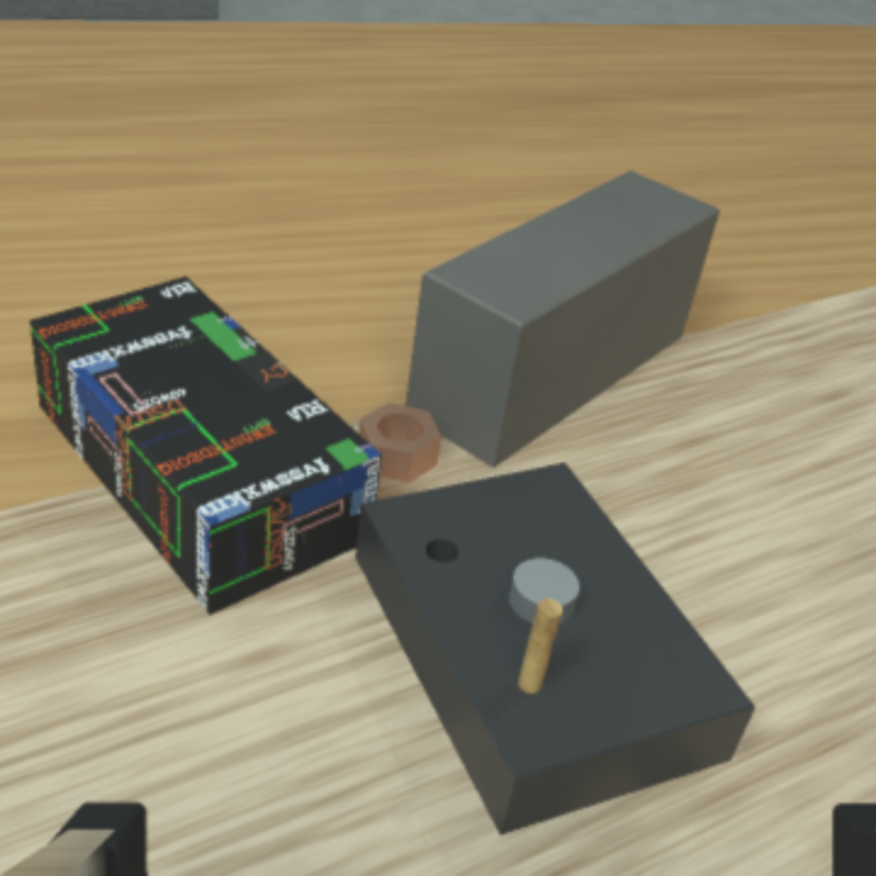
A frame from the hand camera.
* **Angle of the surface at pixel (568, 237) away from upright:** 90°
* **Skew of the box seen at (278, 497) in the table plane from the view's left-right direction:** 51°
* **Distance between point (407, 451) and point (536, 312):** 4.8 centimeters
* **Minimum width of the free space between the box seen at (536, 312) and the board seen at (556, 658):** 2.0 centimeters
